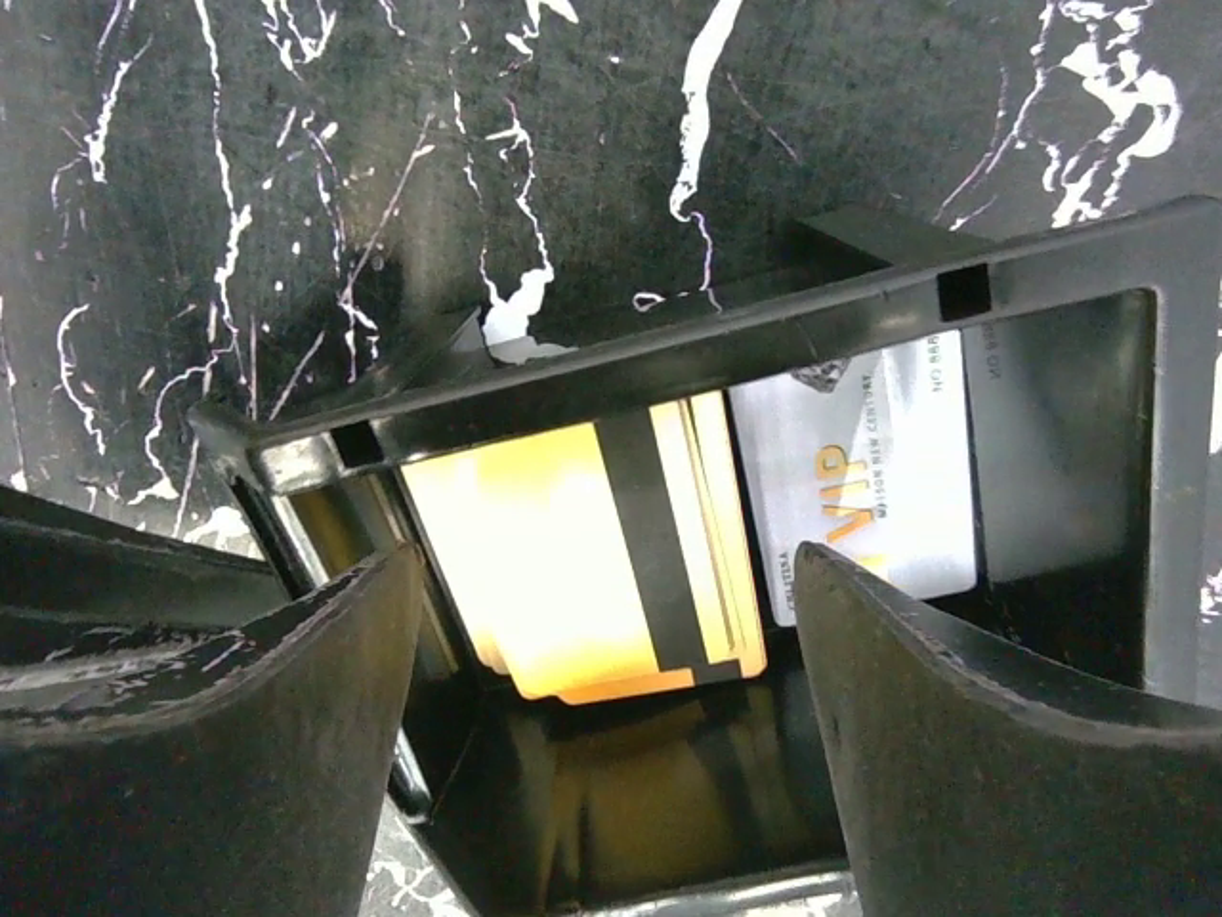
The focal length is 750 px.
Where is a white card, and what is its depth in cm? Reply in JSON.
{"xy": [854, 447], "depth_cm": 18.1}
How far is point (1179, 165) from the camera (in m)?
0.166
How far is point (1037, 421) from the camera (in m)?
0.145
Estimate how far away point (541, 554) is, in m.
0.184
